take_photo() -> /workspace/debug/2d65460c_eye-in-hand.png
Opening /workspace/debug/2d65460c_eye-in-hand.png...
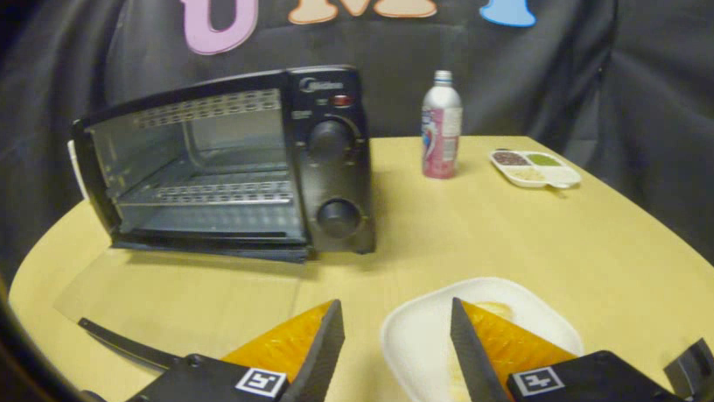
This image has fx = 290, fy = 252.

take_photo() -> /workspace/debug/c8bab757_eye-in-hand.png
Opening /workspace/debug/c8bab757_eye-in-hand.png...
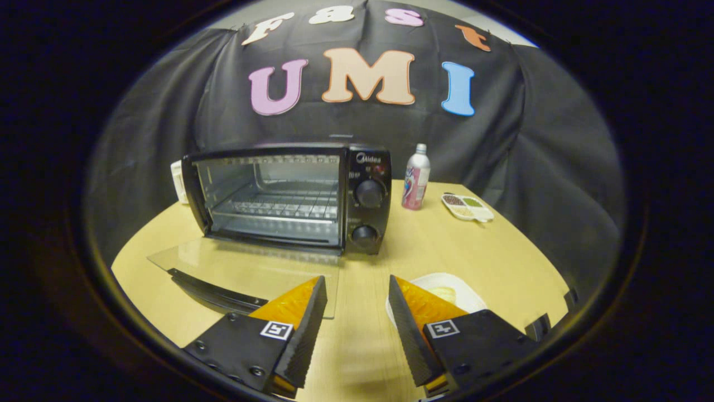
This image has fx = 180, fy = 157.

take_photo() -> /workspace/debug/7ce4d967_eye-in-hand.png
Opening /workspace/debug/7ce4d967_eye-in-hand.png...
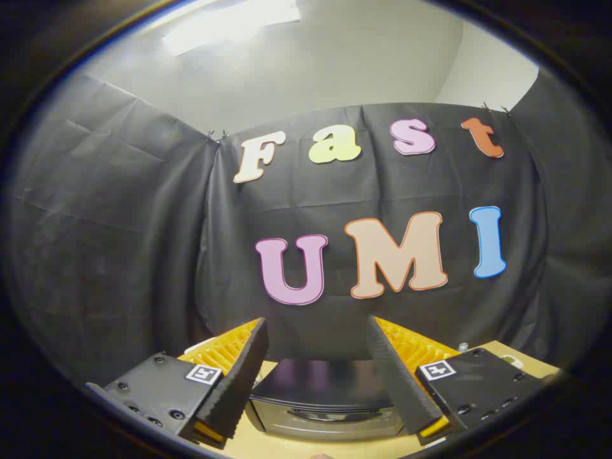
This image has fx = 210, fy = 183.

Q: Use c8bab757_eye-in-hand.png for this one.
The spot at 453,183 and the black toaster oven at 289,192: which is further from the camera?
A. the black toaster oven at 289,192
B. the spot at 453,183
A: B
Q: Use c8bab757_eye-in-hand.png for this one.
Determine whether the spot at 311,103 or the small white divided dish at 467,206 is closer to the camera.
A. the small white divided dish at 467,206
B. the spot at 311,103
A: A
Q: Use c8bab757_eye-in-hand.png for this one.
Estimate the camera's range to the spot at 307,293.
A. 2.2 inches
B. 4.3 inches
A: B
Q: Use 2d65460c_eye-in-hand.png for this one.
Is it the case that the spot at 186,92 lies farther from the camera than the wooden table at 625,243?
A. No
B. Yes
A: A
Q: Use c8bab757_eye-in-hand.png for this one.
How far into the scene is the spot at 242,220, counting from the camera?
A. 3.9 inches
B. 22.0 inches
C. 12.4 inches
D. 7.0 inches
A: C
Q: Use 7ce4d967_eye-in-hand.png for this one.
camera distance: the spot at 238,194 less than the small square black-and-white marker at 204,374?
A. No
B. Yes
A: A
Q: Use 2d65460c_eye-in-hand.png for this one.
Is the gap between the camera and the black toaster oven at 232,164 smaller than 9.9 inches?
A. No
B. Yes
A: A
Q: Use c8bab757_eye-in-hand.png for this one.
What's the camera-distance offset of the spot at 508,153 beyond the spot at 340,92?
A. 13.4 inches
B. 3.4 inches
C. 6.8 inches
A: B
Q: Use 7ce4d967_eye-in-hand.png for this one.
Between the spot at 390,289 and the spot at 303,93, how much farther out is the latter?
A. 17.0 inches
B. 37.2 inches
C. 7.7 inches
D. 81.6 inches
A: A
